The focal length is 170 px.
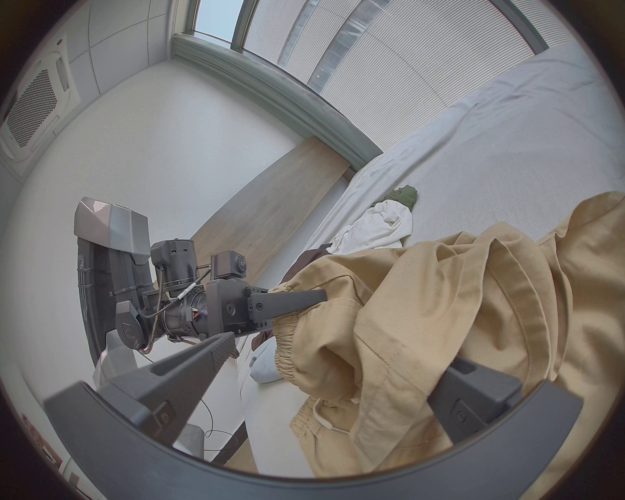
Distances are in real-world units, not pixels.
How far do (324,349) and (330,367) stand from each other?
20 millimetres

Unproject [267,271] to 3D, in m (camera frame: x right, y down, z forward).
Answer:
(-0.235, 0.112, 0.866)

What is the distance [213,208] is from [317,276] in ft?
3.058

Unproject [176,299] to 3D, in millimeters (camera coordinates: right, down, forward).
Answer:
(-149, 54, 152)

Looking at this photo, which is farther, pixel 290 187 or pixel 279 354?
pixel 290 187

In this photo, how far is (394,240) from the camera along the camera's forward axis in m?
0.278

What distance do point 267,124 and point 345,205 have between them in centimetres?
98.7

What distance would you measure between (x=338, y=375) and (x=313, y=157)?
4.181ft

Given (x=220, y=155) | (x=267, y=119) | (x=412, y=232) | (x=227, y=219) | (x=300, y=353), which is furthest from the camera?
(x=267, y=119)

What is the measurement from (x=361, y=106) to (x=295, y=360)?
55.28 inches

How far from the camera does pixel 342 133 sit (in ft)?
3.412

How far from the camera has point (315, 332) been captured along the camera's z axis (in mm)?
122

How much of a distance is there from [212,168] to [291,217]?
1.963ft

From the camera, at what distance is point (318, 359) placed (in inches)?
4.32

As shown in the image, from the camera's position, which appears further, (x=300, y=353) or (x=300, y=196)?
(x=300, y=196)

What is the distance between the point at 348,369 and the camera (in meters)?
0.117

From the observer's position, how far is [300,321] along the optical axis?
14.7cm

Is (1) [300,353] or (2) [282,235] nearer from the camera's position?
(1) [300,353]

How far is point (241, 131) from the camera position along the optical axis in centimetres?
102.2

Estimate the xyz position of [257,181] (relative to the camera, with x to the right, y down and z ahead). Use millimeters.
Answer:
(-322, -410, 930)

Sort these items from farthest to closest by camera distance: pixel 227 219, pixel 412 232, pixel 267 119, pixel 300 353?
pixel 267 119, pixel 227 219, pixel 412 232, pixel 300 353

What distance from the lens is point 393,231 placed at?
0.290 metres

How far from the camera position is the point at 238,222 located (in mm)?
837
